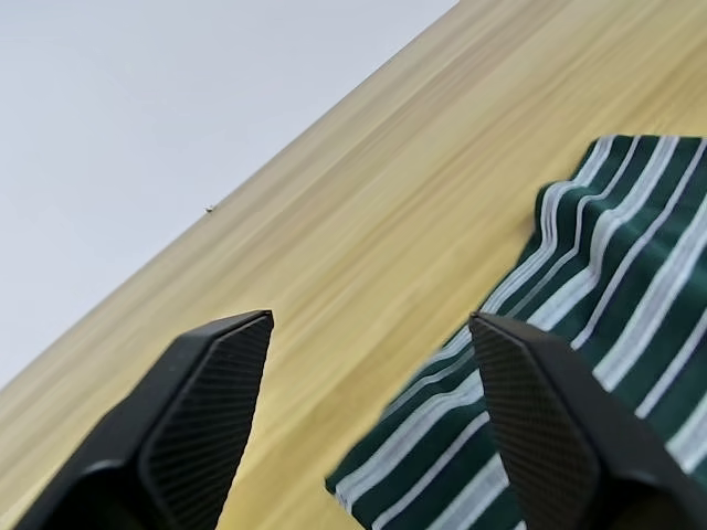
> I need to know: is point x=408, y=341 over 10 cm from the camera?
Yes
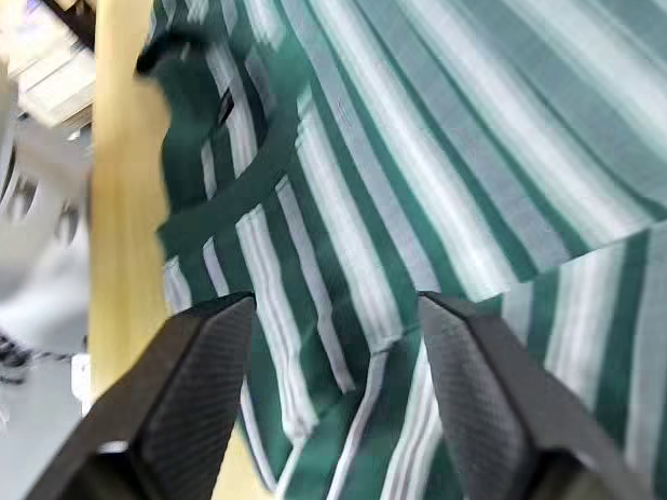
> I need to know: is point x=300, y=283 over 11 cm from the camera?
Yes
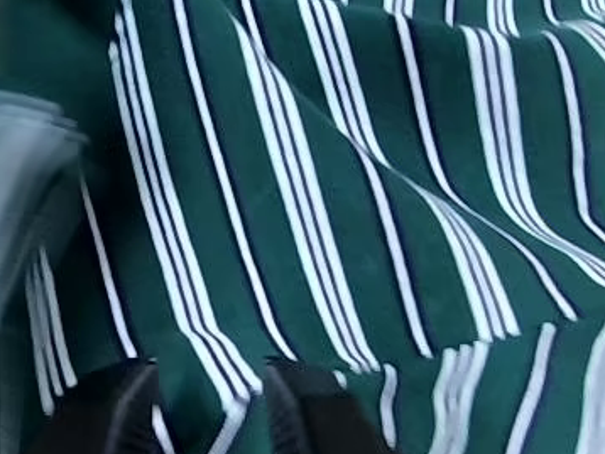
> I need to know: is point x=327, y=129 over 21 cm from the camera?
No
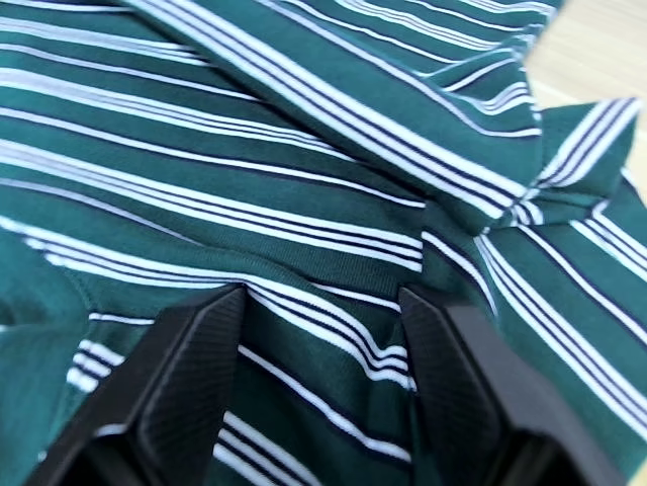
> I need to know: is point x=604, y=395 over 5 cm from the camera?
Yes
